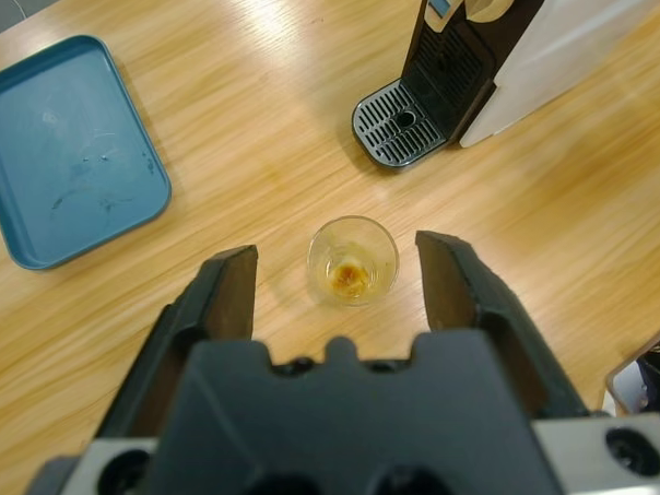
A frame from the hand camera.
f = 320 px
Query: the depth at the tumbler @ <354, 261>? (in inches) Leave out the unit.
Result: 13.0
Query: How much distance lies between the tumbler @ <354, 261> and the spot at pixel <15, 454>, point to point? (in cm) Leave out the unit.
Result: 37.3
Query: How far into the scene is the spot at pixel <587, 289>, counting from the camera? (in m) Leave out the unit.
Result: 0.329
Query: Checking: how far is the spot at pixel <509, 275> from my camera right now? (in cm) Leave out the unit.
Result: 33.1
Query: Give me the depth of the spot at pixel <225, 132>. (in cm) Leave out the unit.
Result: 36.4
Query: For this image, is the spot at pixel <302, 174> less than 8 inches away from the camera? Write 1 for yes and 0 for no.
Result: 0
